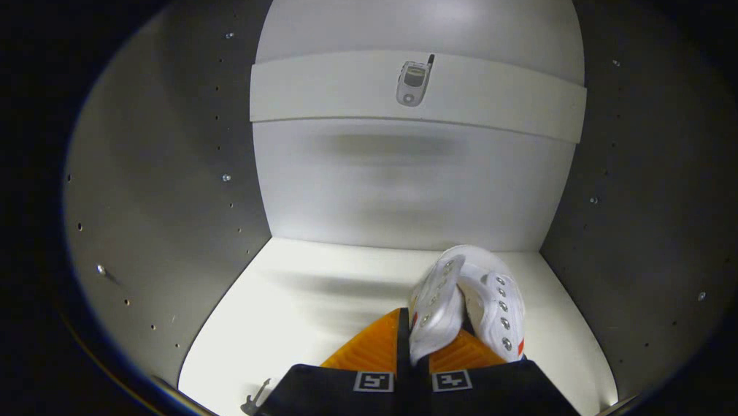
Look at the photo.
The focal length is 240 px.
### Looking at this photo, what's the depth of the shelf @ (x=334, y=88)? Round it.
approx. 19 cm

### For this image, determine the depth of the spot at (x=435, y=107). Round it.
approx. 19 cm

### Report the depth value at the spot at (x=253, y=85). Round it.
approx. 20 cm

